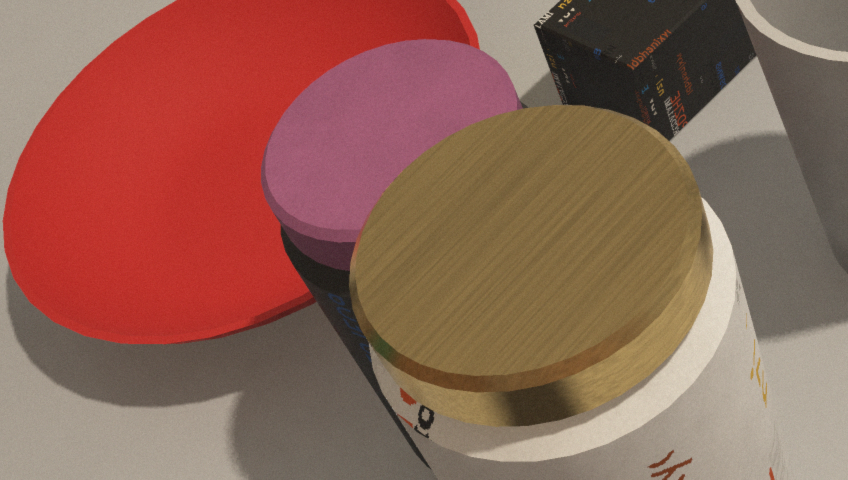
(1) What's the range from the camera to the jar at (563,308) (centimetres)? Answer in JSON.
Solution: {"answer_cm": 23.4}
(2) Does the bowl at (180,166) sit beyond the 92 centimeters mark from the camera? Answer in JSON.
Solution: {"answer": false}
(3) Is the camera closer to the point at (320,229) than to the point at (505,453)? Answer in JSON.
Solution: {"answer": false}
